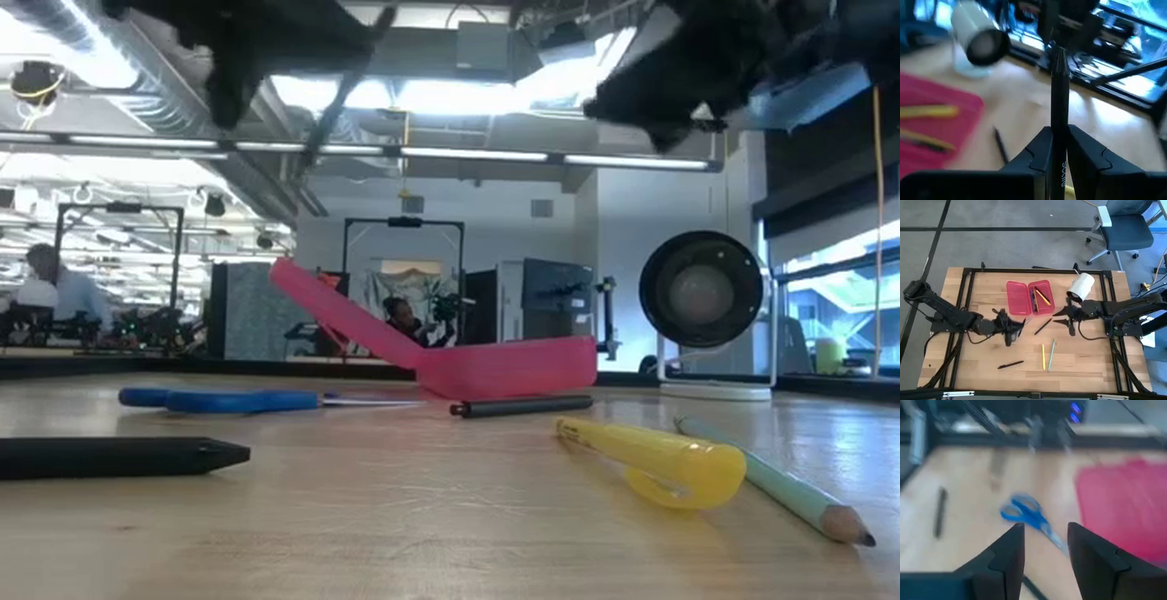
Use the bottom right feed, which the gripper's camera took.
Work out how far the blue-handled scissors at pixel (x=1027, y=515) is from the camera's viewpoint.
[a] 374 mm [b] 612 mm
[a]
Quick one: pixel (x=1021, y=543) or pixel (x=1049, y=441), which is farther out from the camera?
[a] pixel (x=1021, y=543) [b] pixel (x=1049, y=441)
[b]
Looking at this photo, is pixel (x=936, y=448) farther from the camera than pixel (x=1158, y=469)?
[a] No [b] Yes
[b]
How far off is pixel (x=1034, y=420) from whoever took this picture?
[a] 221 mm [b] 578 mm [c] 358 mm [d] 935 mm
[b]
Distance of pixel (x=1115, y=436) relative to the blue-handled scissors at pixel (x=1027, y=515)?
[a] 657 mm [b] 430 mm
[b]
